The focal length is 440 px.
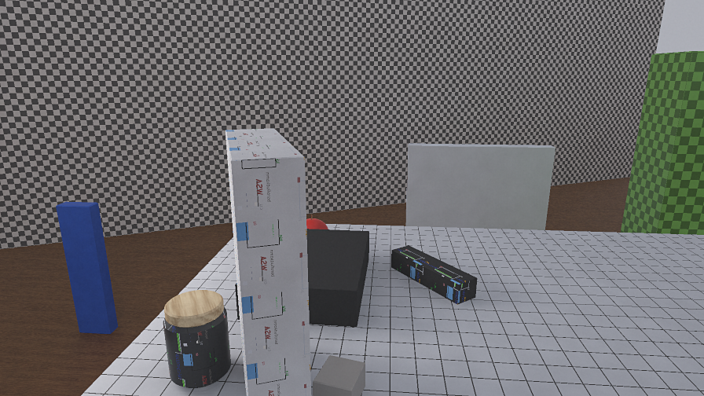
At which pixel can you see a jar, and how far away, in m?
[196,339], 0.520 m

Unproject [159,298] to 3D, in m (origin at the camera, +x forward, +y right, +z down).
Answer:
(2.248, -0.973, 0.511)

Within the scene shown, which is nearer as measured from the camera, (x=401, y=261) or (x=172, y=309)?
(x=172, y=309)

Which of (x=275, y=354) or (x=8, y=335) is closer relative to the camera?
(x=275, y=354)

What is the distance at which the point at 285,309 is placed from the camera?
0.393 meters

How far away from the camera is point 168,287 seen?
2.362 metres

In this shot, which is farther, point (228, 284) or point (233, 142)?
point (228, 284)

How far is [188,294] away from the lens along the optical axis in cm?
56.6

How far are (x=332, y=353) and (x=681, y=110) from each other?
184.7cm

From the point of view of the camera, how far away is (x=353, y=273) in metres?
0.712

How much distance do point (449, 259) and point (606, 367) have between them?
373 mm

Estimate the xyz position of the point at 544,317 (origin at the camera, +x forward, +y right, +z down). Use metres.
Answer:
(0.703, 0.306, 0.189)

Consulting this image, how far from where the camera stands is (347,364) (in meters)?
0.533

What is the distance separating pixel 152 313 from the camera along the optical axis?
2109mm

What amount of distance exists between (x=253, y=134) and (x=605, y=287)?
687mm

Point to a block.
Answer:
(340,378)

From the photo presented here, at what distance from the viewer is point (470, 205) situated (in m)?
2.707

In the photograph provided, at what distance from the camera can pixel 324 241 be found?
84.8 centimetres

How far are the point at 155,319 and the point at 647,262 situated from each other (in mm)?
935

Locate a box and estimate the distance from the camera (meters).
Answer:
[434, 274], 0.775 meters
